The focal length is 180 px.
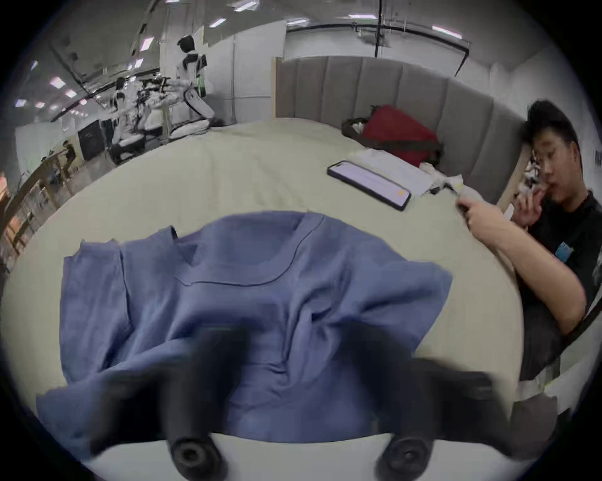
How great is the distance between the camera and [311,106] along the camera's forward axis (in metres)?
0.71

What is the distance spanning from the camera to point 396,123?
0.48m

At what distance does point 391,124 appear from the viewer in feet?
1.60

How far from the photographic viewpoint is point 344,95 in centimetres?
56.4

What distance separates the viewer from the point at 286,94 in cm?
76.3

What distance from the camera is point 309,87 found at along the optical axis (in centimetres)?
64.7

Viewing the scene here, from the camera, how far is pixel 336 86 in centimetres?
55.9

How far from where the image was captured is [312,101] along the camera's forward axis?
2.254ft
